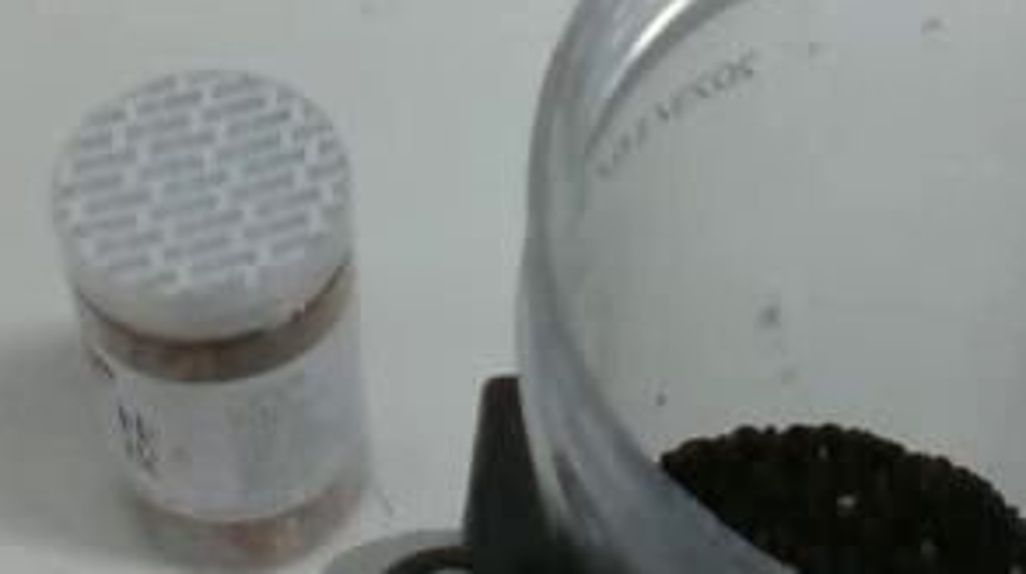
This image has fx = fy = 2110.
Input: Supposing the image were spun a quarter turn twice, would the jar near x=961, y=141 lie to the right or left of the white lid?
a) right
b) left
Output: b) left
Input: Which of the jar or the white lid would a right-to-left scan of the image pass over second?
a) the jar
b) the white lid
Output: b) the white lid
